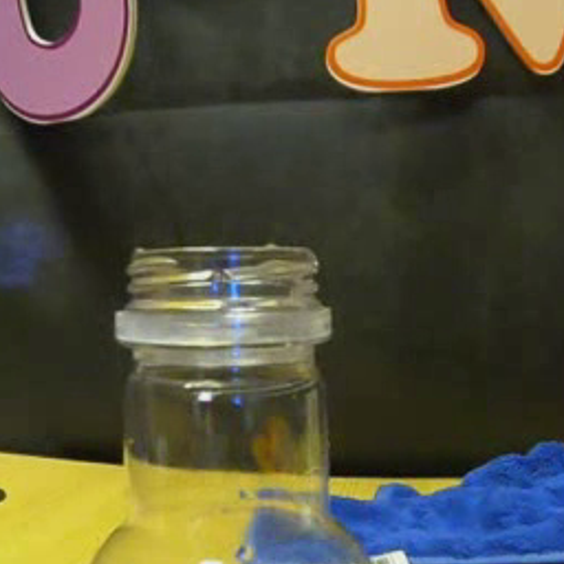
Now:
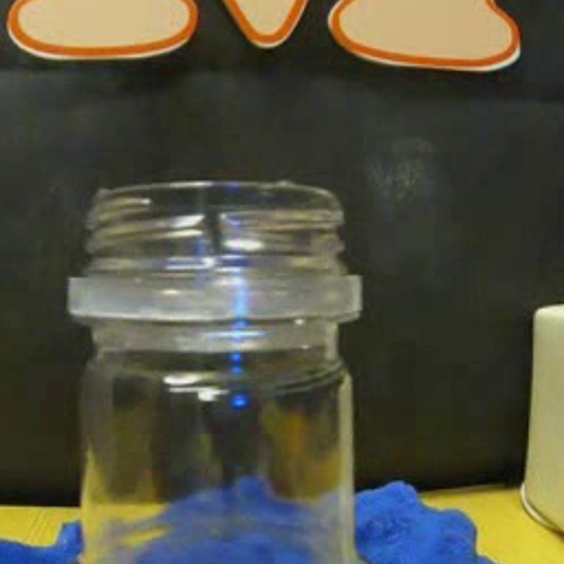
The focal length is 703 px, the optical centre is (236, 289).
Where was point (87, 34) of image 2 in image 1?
[394, 68]
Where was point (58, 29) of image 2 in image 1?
[370, 65]
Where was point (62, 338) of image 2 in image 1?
[387, 329]
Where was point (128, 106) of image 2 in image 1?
[432, 129]
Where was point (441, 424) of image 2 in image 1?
out of view
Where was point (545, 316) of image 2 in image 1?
out of view
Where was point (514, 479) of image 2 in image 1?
out of view
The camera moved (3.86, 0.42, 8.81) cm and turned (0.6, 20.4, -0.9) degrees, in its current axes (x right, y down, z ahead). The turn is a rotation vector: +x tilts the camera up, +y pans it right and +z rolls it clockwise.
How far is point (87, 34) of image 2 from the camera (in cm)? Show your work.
Same point in image 1: (394, 68)
Lens distortion: too large to triangulate
Depth by eye ≈ 43.2 cm
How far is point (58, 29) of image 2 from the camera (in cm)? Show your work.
Same point in image 1: (370, 65)
Lens distortion: too large to triangulate
Depth by eye ≈ 43.0 cm
